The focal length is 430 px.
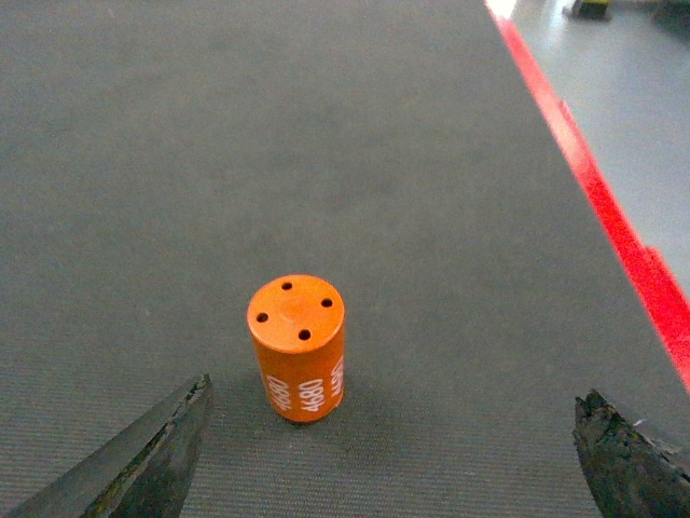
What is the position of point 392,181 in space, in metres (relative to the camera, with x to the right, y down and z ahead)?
(0.040, -0.081, 0.404)

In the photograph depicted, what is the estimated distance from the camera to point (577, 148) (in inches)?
18.19

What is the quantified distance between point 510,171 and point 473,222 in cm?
9.8

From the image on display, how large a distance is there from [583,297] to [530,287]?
3.7cm

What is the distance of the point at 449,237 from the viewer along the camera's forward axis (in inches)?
13.80

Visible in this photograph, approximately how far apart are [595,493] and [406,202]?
0.310 metres

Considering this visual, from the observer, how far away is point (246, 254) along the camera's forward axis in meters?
0.330

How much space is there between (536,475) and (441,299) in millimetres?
123

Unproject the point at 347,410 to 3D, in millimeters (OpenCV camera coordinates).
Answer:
(-2, 81, 245)

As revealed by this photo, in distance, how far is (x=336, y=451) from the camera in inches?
9.02

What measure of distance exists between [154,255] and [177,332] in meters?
0.080

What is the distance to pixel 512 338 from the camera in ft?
0.932

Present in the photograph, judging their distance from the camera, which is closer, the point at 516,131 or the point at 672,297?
the point at 672,297

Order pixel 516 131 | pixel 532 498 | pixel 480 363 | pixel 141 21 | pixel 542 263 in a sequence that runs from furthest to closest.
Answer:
pixel 141 21 → pixel 516 131 → pixel 542 263 → pixel 480 363 → pixel 532 498

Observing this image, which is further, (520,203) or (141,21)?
(141,21)

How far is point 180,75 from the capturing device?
1.819ft

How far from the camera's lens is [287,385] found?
0.654 feet

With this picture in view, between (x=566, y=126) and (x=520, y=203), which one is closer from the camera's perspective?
(x=520, y=203)

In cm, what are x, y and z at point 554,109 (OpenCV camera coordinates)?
(24.9, -19.4, 52.3)

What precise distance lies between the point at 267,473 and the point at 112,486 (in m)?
0.173

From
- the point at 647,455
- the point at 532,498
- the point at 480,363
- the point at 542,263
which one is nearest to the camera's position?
the point at 647,455

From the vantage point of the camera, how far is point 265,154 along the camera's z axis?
1.409 feet

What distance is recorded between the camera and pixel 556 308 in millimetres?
303
